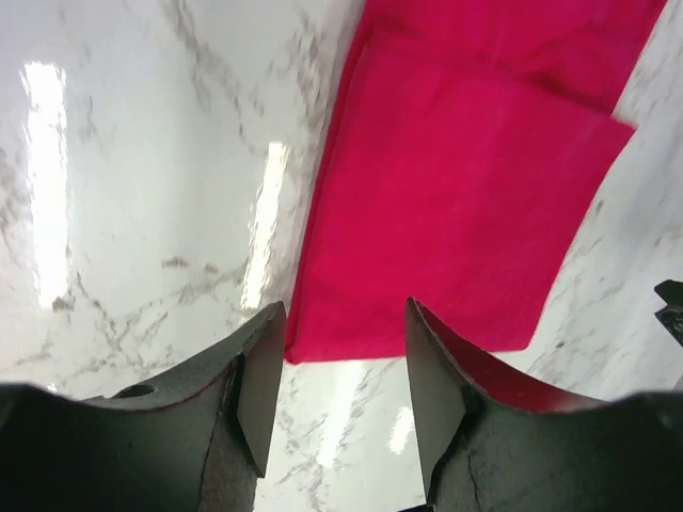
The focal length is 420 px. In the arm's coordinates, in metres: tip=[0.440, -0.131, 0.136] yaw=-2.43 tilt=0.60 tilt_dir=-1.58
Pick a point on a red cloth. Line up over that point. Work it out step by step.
Red cloth: at (475, 141)
Going straight down, the gripper lands at: (262, 211)
Gap right in the picture ≈ 0.149 m
Gap up in the picture ≈ 0.030 m
Picture right, in the arm's axes = (cos(yaw), sin(yaw)) = (cos(-2.43), sin(-2.43)) = (-0.757, -0.653)
Picture up, in the arm's axes = (-sin(yaw), cos(yaw)) = (0.653, -0.757)
Move = gap right * picture right + gap up * picture up = 0.149 * (-0.757, -0.653) + 0.030 * (0.653, -0.757) = (-0.093, -0.120) m
New position = tip + move = (0.440, -0.131) + (-0.093, -0.120) = (0.347, -0.251) m
Length of the move = sqrt((-0.093)^2 + (-0.120)^2) = 0.152 m
Lined up before the move (within 0.02 m)? 0.152 >= 0.02, so no
